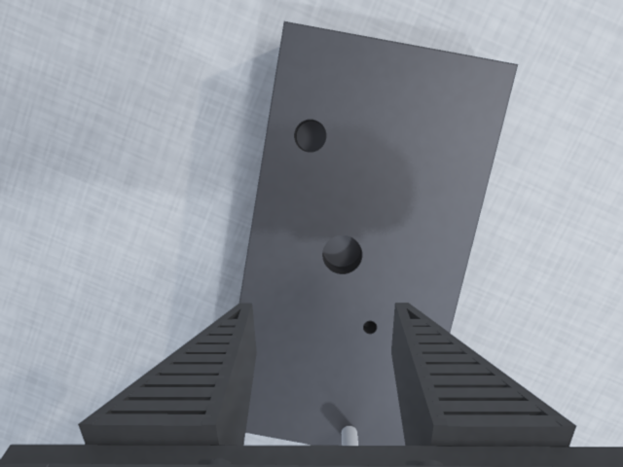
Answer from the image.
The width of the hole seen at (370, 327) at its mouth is 0.5 cm.
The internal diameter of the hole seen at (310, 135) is 1.1 cm.
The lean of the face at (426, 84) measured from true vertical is 90 deg.
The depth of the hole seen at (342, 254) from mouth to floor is 1.1 cm.
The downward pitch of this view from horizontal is 79 deg.
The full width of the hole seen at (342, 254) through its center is 1.5 cm.
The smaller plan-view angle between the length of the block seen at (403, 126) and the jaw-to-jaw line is 79 deg.
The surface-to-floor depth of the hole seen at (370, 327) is 0.7 cm.
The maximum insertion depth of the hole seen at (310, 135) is 1.4 cm.
